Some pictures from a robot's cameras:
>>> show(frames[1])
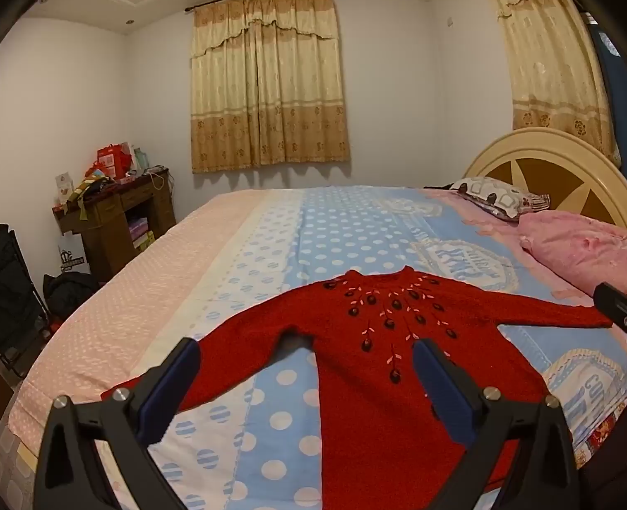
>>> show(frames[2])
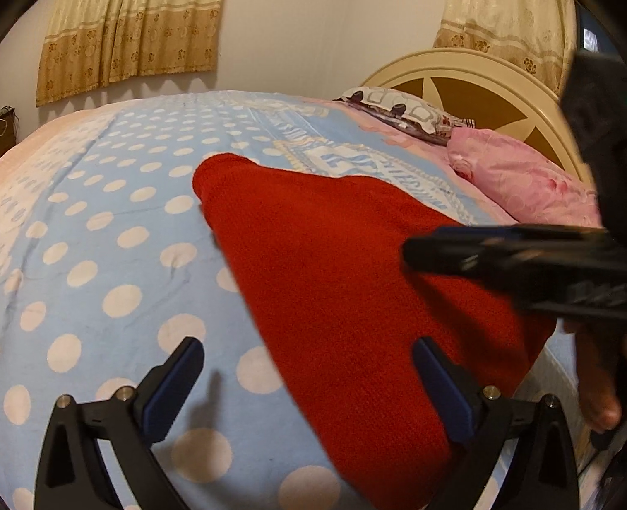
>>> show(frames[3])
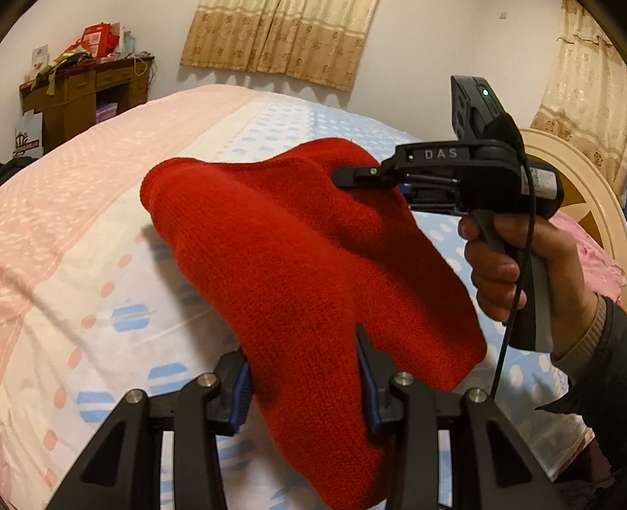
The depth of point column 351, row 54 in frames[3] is 1614 mm.
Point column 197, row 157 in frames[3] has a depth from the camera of 350 mm.
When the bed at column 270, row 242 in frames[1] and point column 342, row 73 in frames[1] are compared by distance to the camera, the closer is the bed at column 270, row 242 in frames[1].
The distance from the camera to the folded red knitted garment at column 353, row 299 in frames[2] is 122 mm.
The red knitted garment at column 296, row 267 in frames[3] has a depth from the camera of 105 mm.
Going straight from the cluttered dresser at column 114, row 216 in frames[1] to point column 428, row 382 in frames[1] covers 2063 mm.
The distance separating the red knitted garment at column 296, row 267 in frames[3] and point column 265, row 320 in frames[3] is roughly 26 mm.
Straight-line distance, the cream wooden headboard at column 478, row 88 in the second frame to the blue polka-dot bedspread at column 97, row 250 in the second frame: 1352 mm.
